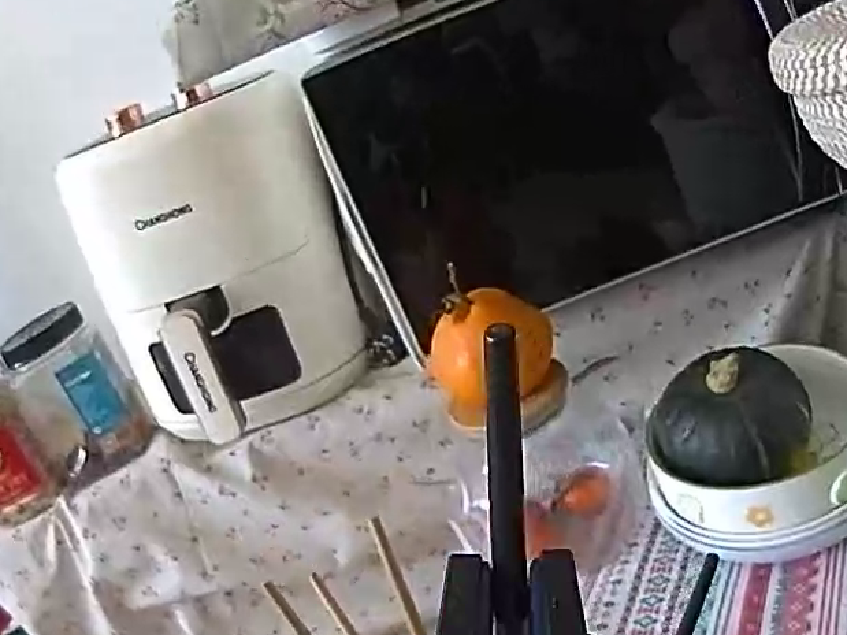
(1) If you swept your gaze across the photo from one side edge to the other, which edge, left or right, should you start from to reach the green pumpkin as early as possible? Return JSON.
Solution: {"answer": "right"}
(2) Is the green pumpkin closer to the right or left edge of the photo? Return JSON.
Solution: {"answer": "right"}
